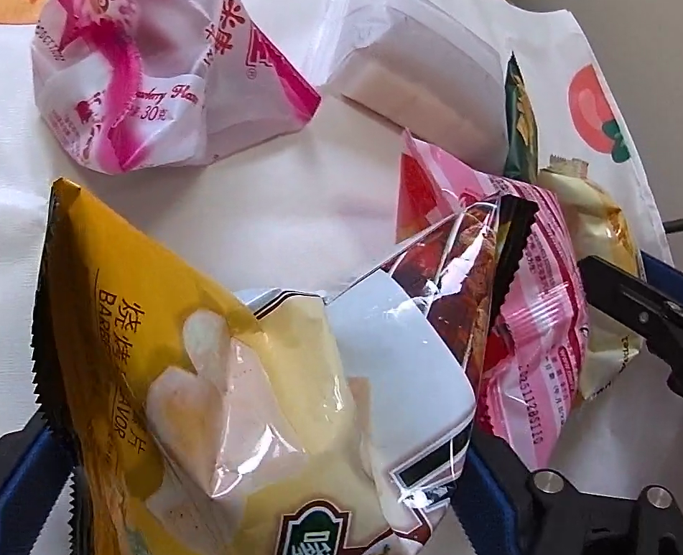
1. Pixel <433, 330> — depth, in m? Just the number.
0.080
2. Give me the range from the camera to pixel <421, 391>. [m] Just the number.
0.077
3. What's the depth to pixel <585, 147>, in m? Just the number.
0.261
4. For this image, determine the depth of pixel <233, 44>. [m] Just the number.
0.120
5. How far away from the viewer does pixel <151, 435> sit, in m? Just the number.
0.063
6. At what distance from the camera does pixel <536, 350> appear, in m? Just the number.
0.122
